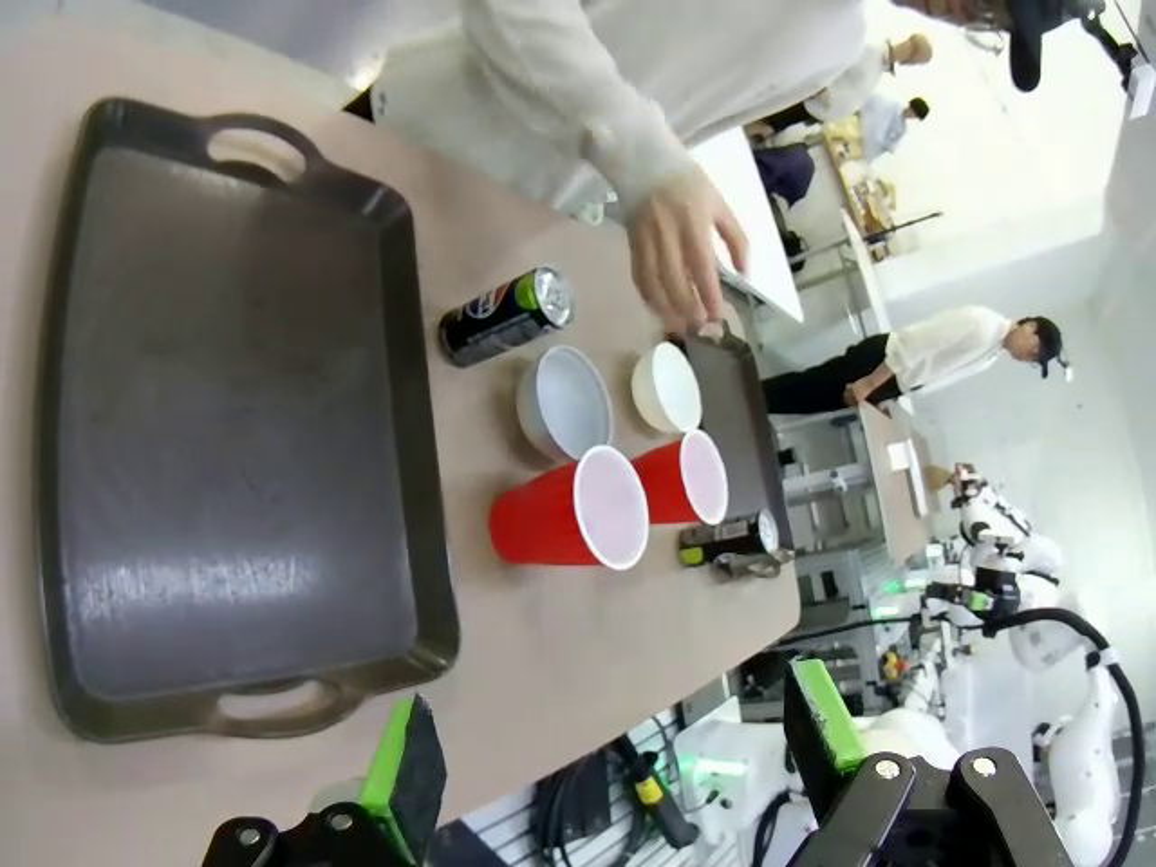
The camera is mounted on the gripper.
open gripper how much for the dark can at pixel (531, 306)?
It measures about 4.9 centimetres.
